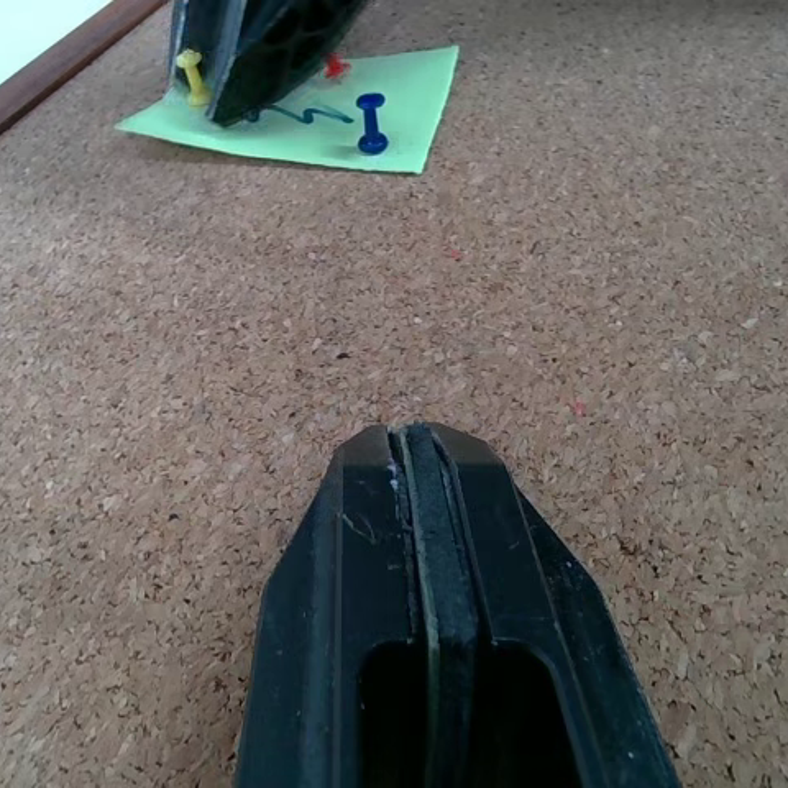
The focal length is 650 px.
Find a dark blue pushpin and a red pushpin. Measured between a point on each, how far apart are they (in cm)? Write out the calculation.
Dark blue pushpin: at (371, 123), depth ≈ 15.5 cm
Red pushpin: at (337, 69), depth ≈ 18.1 cm
Offset in the image plane ≈ 2.8 cm
Depth offset = 18.1 − 15.5 = 2.6 cm
Distance = √(offset in the image plane² + depth offset²) = √(2.8² + 2.6²) = 3.8 cm
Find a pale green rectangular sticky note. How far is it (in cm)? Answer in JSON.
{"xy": [301, 114], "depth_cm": 17.2}
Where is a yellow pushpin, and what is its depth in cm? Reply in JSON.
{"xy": [194, 73], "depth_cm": 17.2}
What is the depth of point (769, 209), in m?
0.133
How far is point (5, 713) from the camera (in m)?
0.092
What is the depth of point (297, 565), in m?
0.072
